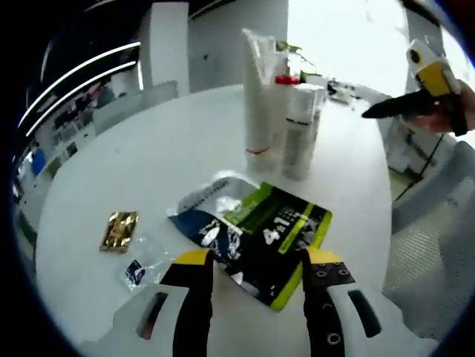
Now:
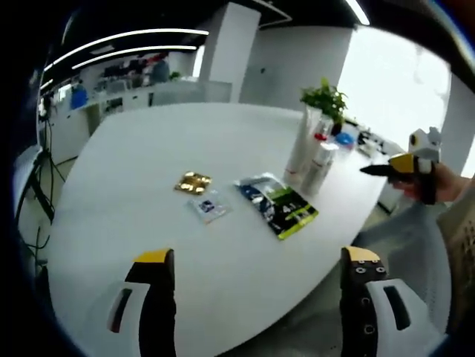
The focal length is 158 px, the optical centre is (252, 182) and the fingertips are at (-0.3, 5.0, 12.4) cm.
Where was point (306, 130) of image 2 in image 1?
[259, 75]
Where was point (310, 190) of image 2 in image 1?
[298, 170]
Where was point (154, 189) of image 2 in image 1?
[84, 256]
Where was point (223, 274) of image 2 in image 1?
out of view
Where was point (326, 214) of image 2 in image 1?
[342, 205]
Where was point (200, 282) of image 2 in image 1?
out of view
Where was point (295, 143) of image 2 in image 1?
[246, 103]
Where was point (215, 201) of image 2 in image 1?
[144, 259]
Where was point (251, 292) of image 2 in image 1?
out of view
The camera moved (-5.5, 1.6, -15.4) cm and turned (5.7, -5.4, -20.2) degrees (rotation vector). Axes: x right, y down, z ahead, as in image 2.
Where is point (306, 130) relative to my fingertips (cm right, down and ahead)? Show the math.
In image 1: (259, 75)
Lens distortion: too large to triangulate
Depth ≈ 29.4 cm
Right of the camera ≈ 11.0 cm
Down from the camera ≈ -10.6 cm
Offset = (right, down, depth) − fingertips = (11.0, -10.6, 29.4) − (-0.3, 5.0, 12.4) = (11.3, -15.6, 17.0) cm
Between the fingers? no
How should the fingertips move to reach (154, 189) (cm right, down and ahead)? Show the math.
In image 1: (84, 256)
Lens distortion: too large to triangulate
Depth ≈ 26.8 cm
Right of the camera ≈ -19.5 cm
Down from the camera ≈ 1.2 cm
Offset = (right, down, depth) − fingertips = (-19.5, 1.2, 26.8) − (-0.3, 5.0, 12.4) = (-19.2, -3.8, 14.4) cm
Between the fingers? no
